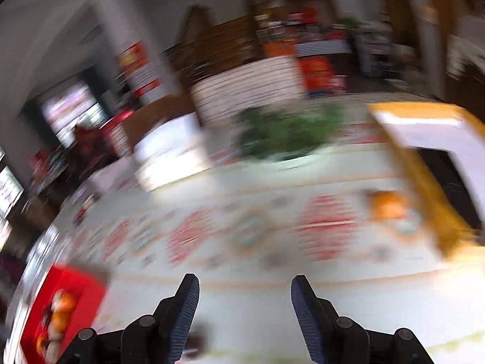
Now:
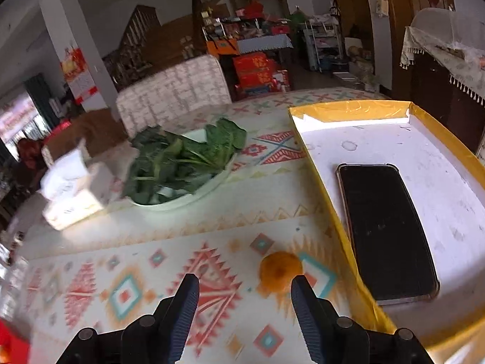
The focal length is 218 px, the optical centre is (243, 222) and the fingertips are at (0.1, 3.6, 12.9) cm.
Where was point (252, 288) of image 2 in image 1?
[369, 219]
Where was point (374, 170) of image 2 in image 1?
[440, 152]
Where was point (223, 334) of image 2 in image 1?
[351, 249]
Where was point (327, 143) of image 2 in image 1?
[402, 133]
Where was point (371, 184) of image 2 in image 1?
[438, 161]
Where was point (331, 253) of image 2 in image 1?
[419, 202]
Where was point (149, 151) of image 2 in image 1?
[264, 123]
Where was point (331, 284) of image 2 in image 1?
[423, 222]
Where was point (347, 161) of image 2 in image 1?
[419, 145]
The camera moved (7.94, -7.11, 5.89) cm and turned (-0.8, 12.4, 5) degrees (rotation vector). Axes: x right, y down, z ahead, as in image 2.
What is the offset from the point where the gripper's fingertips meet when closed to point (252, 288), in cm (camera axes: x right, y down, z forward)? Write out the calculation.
In image 1: (369, 219)
Lens distortion: large, but it has little effect on this depth
Corrected for the turn = (369, 219) rotated by (0.8, -12.4, -5) degrees = (312, 208)
Parallax in y = 208 - 288 = -80 px
Pixels from centre = 208 - 222 = -14 px
Depth = (focal length * move down - pixels from centre * move ahead) / parallax = (218 * (-7.11) - (-14) * 5.89) / (-80) = (-1549.98 - (-82.46)) / (-80) = -1467.52 / (-80) = 18.3 cm
Right of the camera = (x - centre x) * depth / focal length = (252 - 243) * 18.3 / 218 = 0.8 cm
Down from the camera = (y - centre y) * depth / focal length = (288 - 222) * 18.3 / 218 = 5.5 cm
From the fingertips = (right, down, depth) - fingertips = (0.8, 5.5, 18.3) - (0.1, 3.6, 12.9) = (0.7, 1.9, 5.4) cm
Between the fingers? no
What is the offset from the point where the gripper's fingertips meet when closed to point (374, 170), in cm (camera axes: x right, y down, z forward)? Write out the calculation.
In image 1: (440, 152)
Lens distortion: too large to triangulate
Depth ≈ 20.5 cm
Right of the camera ≈ 14.5 cm
Down from the camera ≈ -5.8 cm
From the fingertips = (right, down, depth) - fingertips = (14.5, -5.8, 20.5) - (0.1, 3.6, 12.9) = (14.4, -9.4, 7.6) cm
Between the fingers? no
